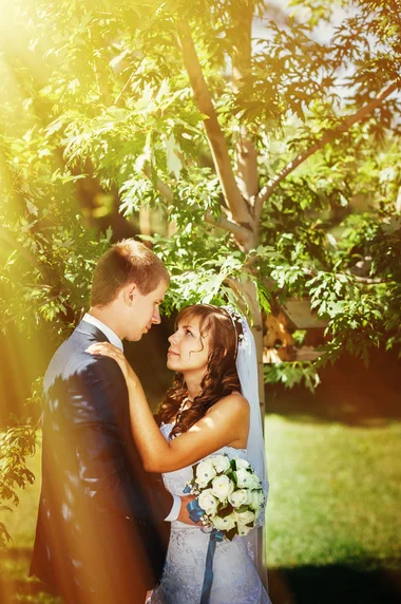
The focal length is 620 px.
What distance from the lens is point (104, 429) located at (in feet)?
10.2

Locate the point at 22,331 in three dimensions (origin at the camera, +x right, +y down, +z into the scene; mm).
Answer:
(-1476, 241, 5122)

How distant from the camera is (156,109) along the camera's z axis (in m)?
4.43

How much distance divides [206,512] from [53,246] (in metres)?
2.35

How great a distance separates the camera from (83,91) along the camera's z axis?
15.3ft

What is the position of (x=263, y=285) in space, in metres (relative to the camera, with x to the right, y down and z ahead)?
(0.49, -0.13, 4.82)

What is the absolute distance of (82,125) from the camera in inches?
181

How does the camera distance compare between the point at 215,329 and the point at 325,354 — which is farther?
the point at 325,354

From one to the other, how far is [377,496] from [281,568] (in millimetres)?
3691

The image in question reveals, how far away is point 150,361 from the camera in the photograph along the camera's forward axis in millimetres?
5851

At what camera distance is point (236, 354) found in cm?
422

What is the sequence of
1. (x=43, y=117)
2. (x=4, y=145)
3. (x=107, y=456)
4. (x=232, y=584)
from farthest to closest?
(x=43, y=117) → (x=4, y=145) → (x=232, y=584) → (x=107, y=456)

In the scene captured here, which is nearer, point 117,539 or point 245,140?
point 117,539

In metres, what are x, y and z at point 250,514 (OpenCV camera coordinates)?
(0.29, 1.24, 3.60)

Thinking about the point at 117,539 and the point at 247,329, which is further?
the point at 247,329

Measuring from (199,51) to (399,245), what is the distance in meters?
2.99

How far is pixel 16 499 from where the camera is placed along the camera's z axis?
4655mm

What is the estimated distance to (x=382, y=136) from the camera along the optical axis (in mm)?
6619

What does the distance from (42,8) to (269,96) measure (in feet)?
5.93

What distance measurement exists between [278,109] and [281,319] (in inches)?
102

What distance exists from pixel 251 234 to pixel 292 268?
0.80m

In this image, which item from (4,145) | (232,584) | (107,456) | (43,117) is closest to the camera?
(107,456)

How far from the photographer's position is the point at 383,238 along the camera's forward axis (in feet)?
16.7
